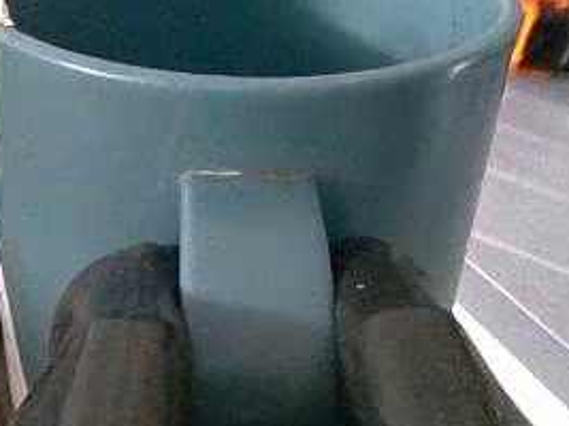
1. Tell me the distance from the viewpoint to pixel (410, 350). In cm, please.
7.2 cm
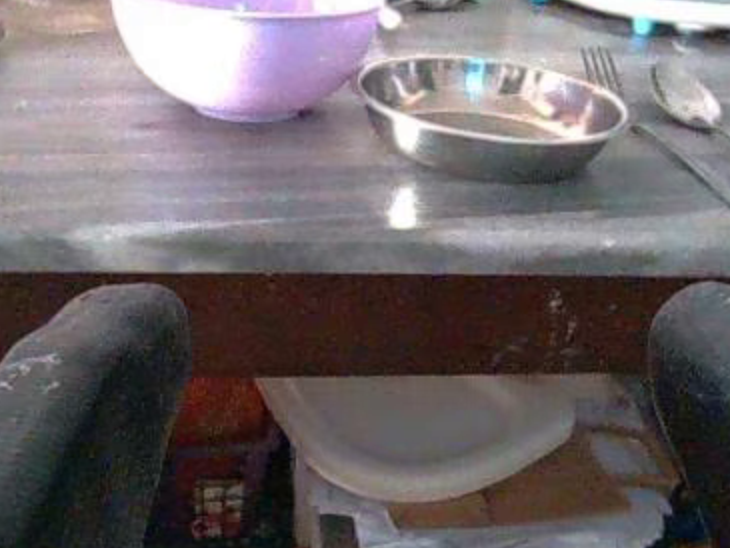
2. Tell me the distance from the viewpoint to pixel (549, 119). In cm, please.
42.6 cm
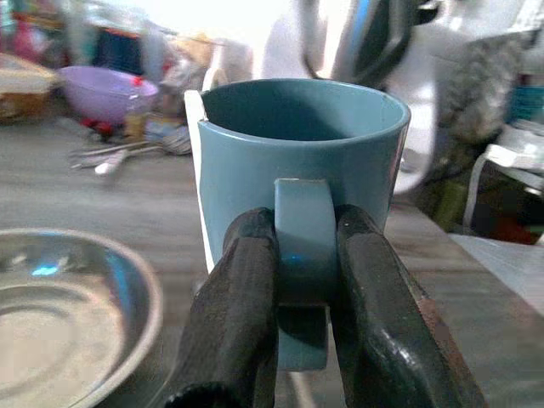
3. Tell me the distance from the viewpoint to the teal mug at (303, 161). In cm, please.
8.9 cm
